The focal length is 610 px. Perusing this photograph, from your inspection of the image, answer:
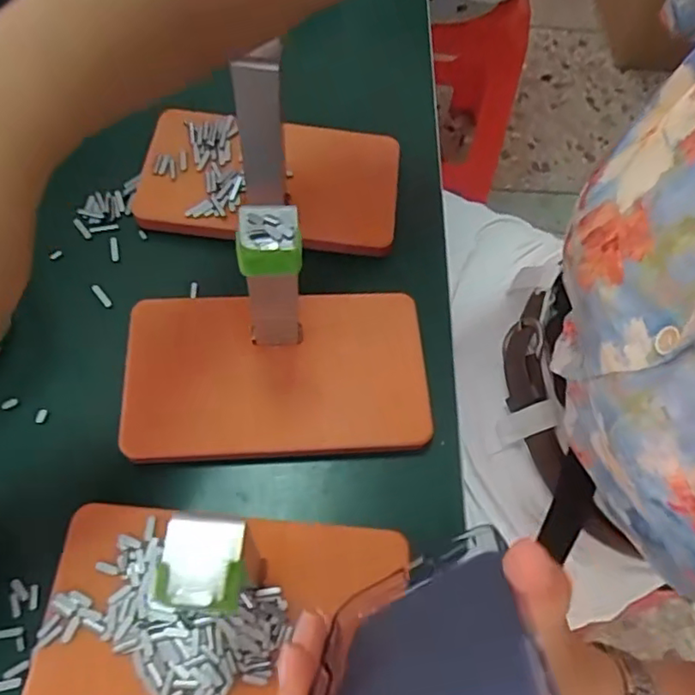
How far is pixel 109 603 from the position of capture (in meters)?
0.29

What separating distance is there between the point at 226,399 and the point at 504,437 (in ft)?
0.68

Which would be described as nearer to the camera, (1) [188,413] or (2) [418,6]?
(1) [188,413]

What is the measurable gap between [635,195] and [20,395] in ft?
1.11

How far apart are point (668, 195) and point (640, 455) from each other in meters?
0.10

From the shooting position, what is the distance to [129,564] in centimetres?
30.2

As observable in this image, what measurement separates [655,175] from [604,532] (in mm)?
256

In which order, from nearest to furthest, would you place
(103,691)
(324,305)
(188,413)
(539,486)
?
(103,691) → (188,413) → (324,305) → (539,486)

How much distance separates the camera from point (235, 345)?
363 mm

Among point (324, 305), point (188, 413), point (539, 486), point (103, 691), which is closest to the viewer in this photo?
point (103, 691)

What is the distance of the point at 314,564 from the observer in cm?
31.0

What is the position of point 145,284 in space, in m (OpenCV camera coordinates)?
(-0.133, -0.042, 0.399)

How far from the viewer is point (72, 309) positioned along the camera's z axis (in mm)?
376

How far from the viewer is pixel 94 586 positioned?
0.973 ft

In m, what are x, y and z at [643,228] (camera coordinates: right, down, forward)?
(0.122, -0.049, 0.249)

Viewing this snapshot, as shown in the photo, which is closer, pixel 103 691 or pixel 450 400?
pixel 103 691

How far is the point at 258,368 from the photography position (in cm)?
35.9

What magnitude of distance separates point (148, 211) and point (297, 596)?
0.845 feet

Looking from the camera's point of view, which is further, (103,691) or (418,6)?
(418,6)

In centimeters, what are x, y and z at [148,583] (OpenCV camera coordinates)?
(-9.8, 11.6, 29.9)

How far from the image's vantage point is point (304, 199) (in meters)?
0.42

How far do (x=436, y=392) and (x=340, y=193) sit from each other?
0.16 meters

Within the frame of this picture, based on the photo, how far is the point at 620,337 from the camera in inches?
10.34
